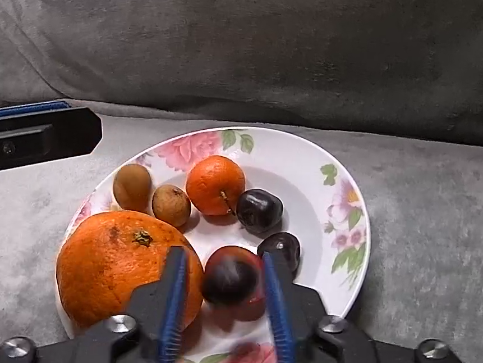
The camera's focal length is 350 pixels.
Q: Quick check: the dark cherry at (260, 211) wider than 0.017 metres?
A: Yes
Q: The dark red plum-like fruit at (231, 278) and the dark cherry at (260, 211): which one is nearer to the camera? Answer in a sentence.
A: Depth-wise, of the dark red plum-like fruit at (231, 278) and the dark cherry at (260, 211), the nearer is the dark red plum-like fruit.
